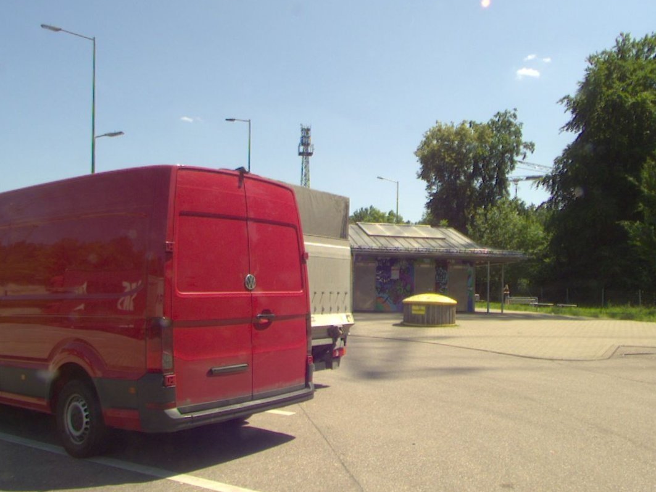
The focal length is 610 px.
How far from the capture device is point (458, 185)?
63253mm

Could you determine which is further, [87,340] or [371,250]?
[371,250]

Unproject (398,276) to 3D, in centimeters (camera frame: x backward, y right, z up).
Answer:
(-2952, 346, -145)

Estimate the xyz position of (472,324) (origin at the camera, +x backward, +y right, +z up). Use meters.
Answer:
(-22.19, 5.37, -2.79)

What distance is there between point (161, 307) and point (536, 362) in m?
9.34

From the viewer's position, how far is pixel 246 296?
5485 mm

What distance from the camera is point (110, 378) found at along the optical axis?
515 centimetres

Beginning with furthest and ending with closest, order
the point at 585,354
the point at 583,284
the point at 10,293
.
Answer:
1. the point at 583,284
2. the point at 585,354
3. the point at 10,293

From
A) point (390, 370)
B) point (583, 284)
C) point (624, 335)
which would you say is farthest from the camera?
point (583, 284)

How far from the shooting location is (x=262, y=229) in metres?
5.80

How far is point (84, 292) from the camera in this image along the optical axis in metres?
5.54

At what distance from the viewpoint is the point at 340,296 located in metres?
9.34

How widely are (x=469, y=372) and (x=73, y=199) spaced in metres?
7.53

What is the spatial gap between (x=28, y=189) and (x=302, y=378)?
346cm

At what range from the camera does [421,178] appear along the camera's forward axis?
227 ft

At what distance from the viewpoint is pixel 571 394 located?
8507 mm

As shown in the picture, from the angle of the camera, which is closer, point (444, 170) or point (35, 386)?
point (35, 386)

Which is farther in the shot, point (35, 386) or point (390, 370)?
point (390, 370)

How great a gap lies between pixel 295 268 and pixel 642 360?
382 inches

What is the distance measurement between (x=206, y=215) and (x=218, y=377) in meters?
1.35

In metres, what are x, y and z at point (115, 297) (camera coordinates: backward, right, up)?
(-5.20, -1.81, -0.43)

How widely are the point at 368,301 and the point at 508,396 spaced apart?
20.7 metres

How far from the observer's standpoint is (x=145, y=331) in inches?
195
